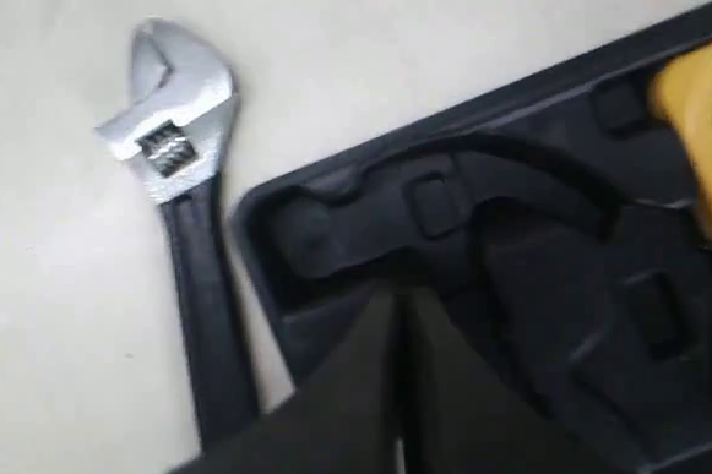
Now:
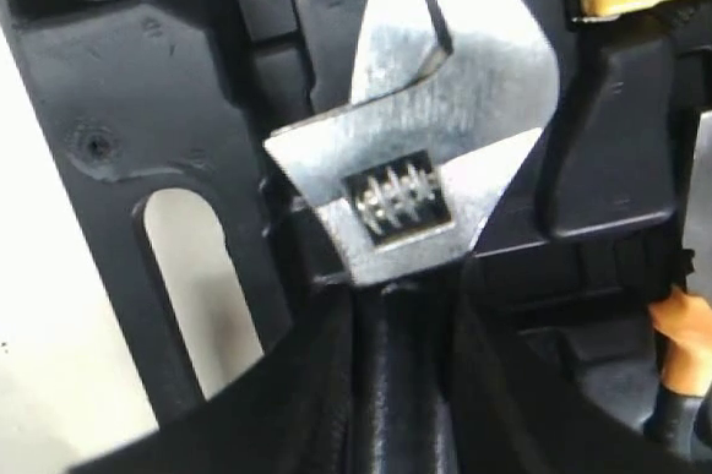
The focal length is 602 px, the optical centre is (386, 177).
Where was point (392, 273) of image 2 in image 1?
out of view
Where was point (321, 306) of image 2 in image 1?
on the gripper
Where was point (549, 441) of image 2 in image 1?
on the gripper
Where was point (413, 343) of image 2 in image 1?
out of view
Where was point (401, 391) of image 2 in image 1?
out of view
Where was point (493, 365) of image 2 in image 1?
on the gripper
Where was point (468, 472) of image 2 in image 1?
on the gripper
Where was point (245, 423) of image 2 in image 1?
on the gripper
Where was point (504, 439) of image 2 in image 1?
on the gripper
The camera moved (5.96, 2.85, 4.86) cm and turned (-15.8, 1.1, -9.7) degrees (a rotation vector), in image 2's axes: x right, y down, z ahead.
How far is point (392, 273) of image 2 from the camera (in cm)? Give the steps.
Same point in image 1: out of view, so can't triangulate
Estimated depth ~ 11.4 cm
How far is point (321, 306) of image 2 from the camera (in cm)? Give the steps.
Same point in image 1: it moves with the camera, so can't triangulate
Estimated depth ~ 10.4 cm
